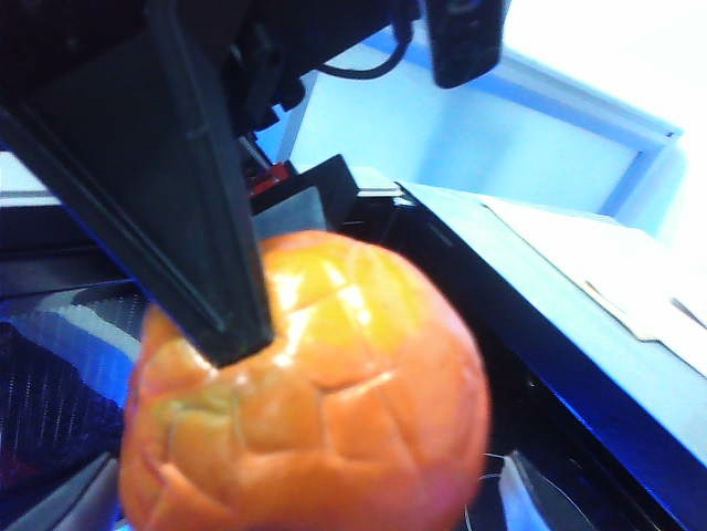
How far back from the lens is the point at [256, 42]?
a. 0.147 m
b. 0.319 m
a. 0.147 m

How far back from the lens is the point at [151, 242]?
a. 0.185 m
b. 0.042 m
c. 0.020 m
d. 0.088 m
d. 0.088 m

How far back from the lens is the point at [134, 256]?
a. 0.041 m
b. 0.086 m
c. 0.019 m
b. 0.086 m

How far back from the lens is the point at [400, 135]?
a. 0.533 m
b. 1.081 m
a. 0.533 m

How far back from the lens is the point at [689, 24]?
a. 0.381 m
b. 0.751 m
b. 0.751 m

